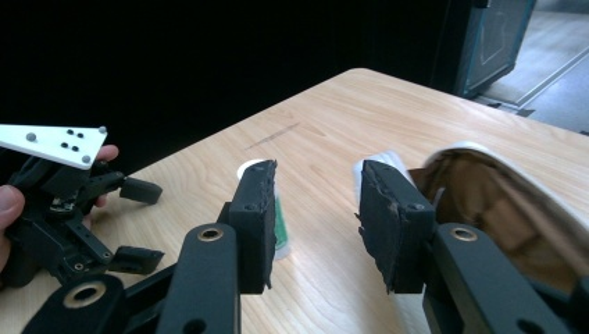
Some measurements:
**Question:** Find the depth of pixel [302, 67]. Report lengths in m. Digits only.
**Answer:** 1.225

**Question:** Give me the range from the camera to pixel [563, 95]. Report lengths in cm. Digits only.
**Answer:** 152.8

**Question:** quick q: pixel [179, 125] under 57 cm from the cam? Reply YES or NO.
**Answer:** NO

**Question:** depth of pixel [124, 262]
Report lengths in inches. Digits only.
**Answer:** 9.8

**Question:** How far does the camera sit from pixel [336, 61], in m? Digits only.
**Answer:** 1.349

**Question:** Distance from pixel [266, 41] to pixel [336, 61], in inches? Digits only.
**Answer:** 16.1

